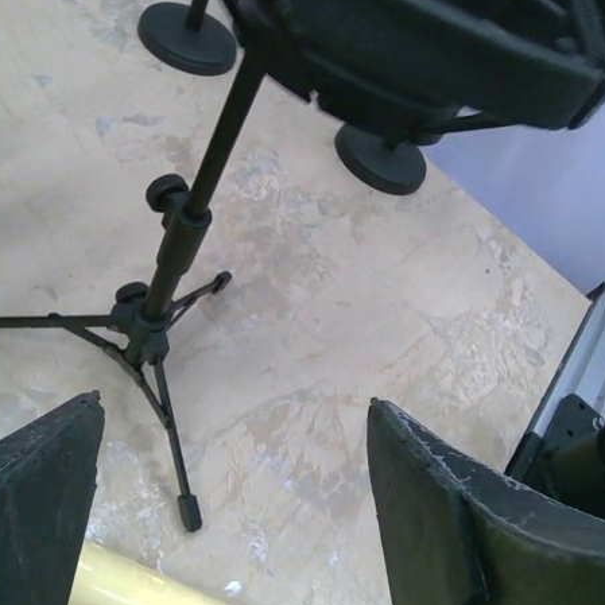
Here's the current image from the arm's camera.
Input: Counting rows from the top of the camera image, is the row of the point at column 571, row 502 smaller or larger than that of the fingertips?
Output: larger
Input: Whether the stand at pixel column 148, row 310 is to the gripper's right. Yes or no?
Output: no
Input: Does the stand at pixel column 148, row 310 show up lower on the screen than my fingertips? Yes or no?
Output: no
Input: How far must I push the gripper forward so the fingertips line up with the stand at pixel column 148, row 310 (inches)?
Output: approx. 5.5 in
